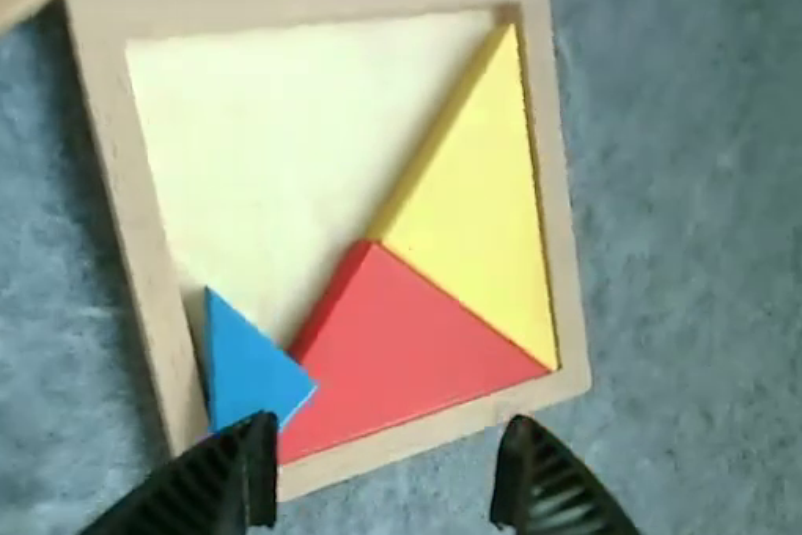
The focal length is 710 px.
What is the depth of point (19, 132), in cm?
14.7
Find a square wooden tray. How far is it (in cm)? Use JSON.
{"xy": [309, 2], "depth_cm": 16.2}
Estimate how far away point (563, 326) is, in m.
0.203
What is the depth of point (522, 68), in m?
0.189
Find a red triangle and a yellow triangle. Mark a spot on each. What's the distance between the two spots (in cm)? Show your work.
Red triangle: pixel (411, 340), depth ≈ 18.1 cm
Yellow triangle: pixel (481, 206), depth ≈ 18.6 cm
Gap in the image plane ≈ 4.0 cm
Depth gap = 18.6 − 18.1 = 0.5 cm
Straight-line distance = √(gap in the image plane² + depth gap²) = √(4.0² + 0.5²) = 4.0 cm
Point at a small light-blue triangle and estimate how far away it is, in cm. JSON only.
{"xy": [246, 372], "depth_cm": 15.8}
